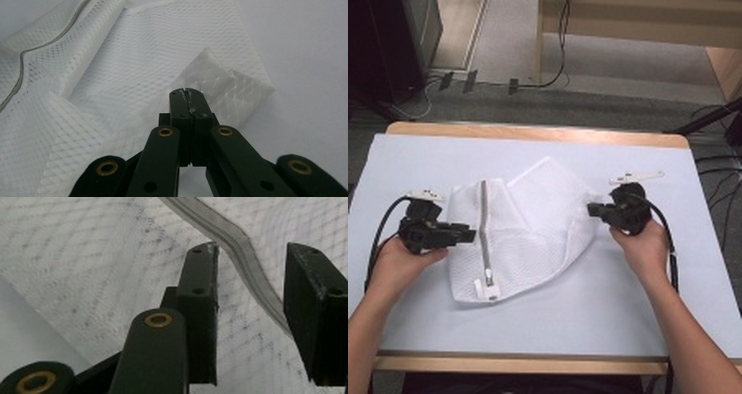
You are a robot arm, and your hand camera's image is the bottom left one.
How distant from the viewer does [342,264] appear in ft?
0.503

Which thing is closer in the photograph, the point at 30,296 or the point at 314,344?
the point at 314,344

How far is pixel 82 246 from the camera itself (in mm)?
123

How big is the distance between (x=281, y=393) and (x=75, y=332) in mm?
77

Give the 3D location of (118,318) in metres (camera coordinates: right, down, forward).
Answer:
(-0.018, 0.008, 0.116)

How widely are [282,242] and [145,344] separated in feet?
0.330

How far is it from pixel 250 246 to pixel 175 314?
0.233 ft

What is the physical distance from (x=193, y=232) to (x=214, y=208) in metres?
0.015

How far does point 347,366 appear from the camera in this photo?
0.074m

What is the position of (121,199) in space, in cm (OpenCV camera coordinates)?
(-2.1, -4.0, 13.5)

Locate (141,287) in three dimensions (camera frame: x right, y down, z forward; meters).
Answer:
(-0.012, -0.003, 0.123)

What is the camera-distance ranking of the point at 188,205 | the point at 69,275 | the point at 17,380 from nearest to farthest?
the point at 17,380 → the point at 69,275 → the point at 188,205

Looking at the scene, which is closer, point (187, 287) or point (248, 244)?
point (187, 287)

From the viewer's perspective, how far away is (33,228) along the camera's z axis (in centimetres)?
12.0

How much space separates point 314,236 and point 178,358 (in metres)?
0.118

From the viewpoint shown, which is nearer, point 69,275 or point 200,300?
point 200,300

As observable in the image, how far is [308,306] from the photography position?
0.079 m

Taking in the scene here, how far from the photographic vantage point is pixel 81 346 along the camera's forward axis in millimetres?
110

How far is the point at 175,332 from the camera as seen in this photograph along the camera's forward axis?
0.070m

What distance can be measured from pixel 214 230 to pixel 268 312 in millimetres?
41

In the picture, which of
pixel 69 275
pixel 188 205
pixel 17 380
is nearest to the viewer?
pixel 17 380

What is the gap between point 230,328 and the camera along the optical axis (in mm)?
127

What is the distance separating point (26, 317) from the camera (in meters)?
0.130
